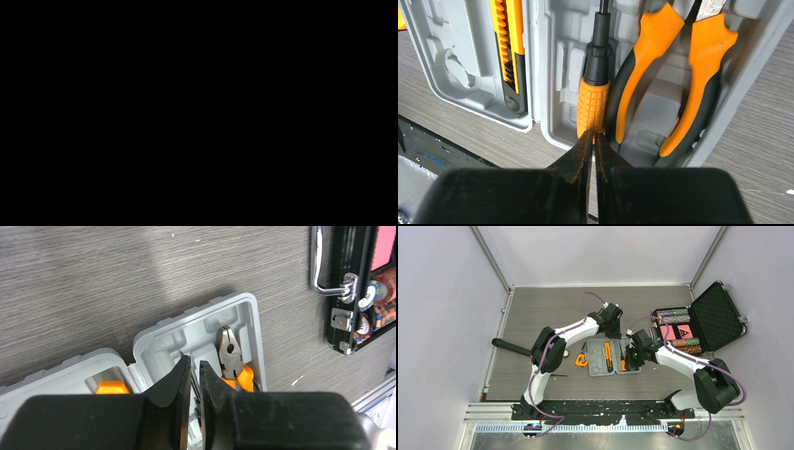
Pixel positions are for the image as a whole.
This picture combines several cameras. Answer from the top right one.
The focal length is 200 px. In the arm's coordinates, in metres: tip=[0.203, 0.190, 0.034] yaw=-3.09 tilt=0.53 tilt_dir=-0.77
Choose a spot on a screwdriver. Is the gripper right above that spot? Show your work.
Screwdriver: pixel (593, 100)
Where the gripper would land: (604, 119)
Error right in the image ≈ 0.003 m
Error up in the image ≈ 0.031 m
Image right, in the arm's axes = (cos(yaw), sin(yaw)) = (cos(-3.09), sin(-3.09)) = (-0.999, -0.052)
Image up, in the arm's axes = (-sin(yaw), cos(yaw)) = (0.052, -0.999)
Move = error right × image right + error up × image up = 0.003 × (-0.999, -0.052) + 0.031 × (0.052, -0.999) = (-0.001, -0.031) m
Target = tip + move = (0.203, 0.190) + (-0.001, -0.031) = (0.202, 0.159) m
Length of the move = √((-0.001)² + (-0.031)²) = 0.031 m
Lined up (within 0.02 m)? 0.031 ≥ 0.02, so no
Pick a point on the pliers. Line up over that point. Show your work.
Pliers: pixel (641, 61)
Where the gripper would land: (604, 119)
Error right in the image ≈ 0.030 m
Error up in the image ≈ 0.059 m
Image right, in the arm's axes = (cos(yaw), sin(yaw)) = (cos(-3.09), sin(-3.09)) = (-0.999, -0.052)
Image up, in the arm's axes = (-sin(yaw), cos(yaw)) = (0.052, -0.999)
Move = error right × image right + error up × image up = 0.030 × (-0.999, -0.052) + 0.059 × (0.052, -0.999) = (-0.027, -0.061) m
Target = tip + move = (0.203, 0.190) + (-0.027, -0.061) = (0.176, 0.129) m
Length of the move = √((-0.027)² + (-0.061)²) = 0.067 m
Lined up before the move (within 0.02 m)? 0.067 ≥ 0.02, so no
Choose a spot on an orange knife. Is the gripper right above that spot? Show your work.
Orange knife: pixel (507, 47)
Where the gripper would land: (604, 119)
Error right in the image ≈ -0.067 m
Error up in the image ≈ 0.059 m
Image right, in the arm's axes = (cos(yaw), sin(yaw)) = (cos(-3.09), sin(-3.09)) = (-0.999, -0.052)
Image up, in the arm's axes = (-sin(yaw), cos(yaw)) = (0.052, -0.999)
Move = error right × image right + error up × image up = -0.067 × (-0.999, -0.052) + 0.059 × (0.052, -0.999) = (0.070, -0.055) m
Target = tip + move = (0.203, 0.190) + (0.070, -0.055) = (0.273, 0.135) m
Length of the move = √(0.070² + (-0.055)²) = 0.089 m
Lined up (within 0.02 m)? 0.089 ≥ 0.02, so no
